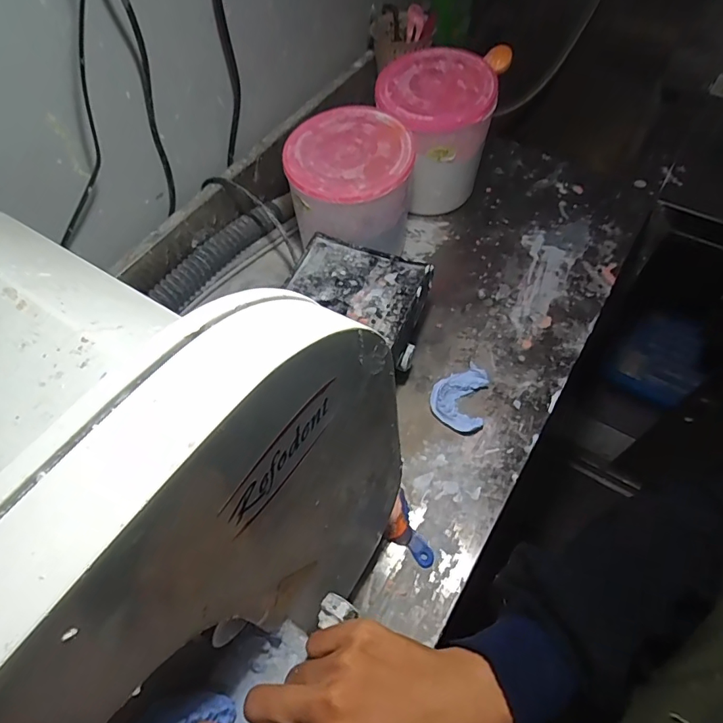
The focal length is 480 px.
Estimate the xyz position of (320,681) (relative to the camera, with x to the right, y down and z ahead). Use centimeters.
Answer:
(-2.1, 16.7, 24.9)

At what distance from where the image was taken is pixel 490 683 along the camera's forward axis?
0.255m

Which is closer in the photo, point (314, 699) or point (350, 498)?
point (314, 699)

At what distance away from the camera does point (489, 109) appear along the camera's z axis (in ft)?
2.017

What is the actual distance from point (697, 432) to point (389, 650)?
3.586 ft

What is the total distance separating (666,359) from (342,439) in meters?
1.242

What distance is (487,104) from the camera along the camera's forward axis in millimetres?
610

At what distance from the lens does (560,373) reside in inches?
23.00

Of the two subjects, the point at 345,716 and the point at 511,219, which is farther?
the point at 511,219

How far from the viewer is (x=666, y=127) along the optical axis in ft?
2.921

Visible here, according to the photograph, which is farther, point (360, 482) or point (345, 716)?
point (360, 482)

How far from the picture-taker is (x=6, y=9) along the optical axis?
1.322ft

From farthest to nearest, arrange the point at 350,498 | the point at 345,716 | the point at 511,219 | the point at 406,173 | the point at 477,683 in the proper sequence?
1. the point at 511,219
2. the point at 406,173
3. the point at 350,498
4. the point at 477,683
5. the point at 345,716

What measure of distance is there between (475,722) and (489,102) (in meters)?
0.642

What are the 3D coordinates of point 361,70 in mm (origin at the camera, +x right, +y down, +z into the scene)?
(-1, -493, 809)

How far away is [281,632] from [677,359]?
1252 mm

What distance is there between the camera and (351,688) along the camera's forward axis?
0.238m

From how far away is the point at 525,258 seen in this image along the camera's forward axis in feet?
2.248

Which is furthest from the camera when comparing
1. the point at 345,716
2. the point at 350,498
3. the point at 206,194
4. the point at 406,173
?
the point at 206,194

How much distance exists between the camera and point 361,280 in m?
0.566

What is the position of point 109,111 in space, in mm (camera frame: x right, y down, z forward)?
(-269, -267, 510)

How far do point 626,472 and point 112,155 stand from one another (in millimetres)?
1374

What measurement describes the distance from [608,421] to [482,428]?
980 mm
